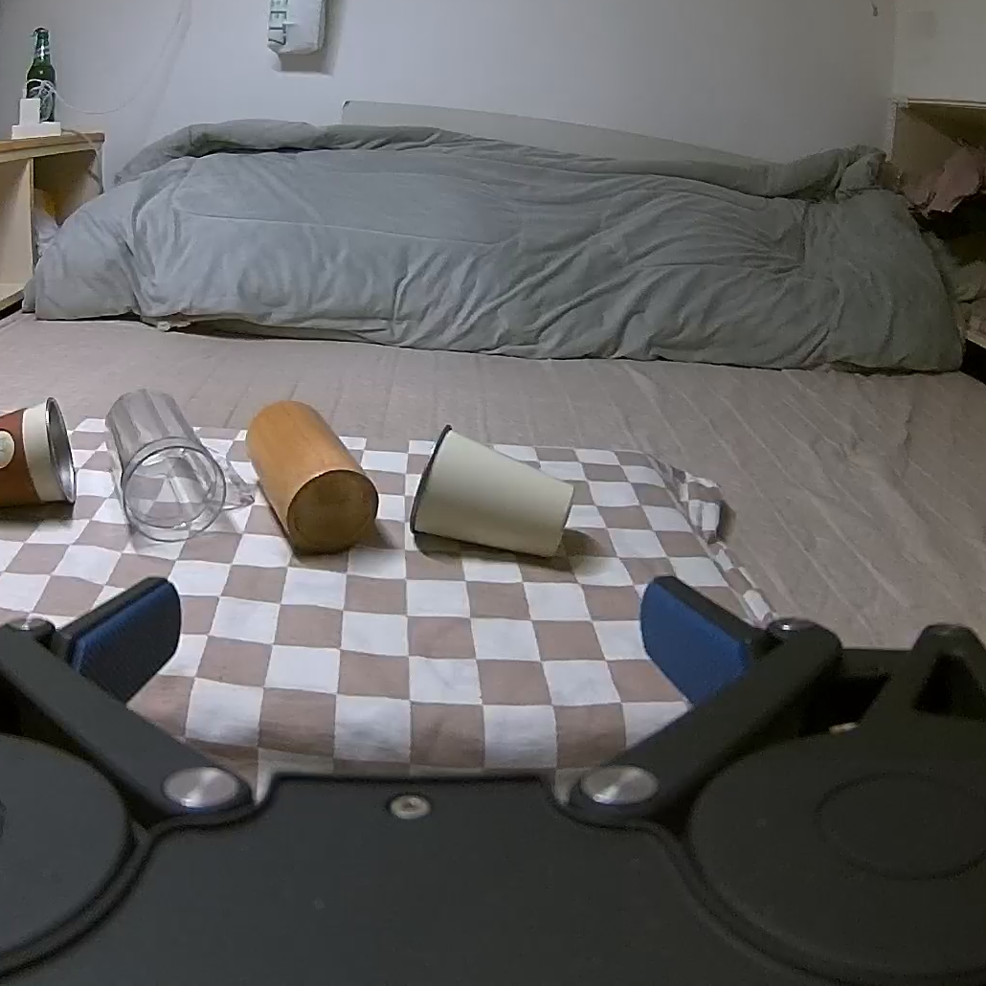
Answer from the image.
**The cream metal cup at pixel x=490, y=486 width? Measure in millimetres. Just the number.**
70

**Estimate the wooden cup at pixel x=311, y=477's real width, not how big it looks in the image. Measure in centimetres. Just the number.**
6.8

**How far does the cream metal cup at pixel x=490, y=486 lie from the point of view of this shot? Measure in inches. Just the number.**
19.2

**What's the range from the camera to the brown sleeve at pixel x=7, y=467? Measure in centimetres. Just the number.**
46.6

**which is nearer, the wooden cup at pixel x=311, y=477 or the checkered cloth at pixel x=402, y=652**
checkered cloth

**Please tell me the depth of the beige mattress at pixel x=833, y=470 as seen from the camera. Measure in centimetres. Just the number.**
84.0

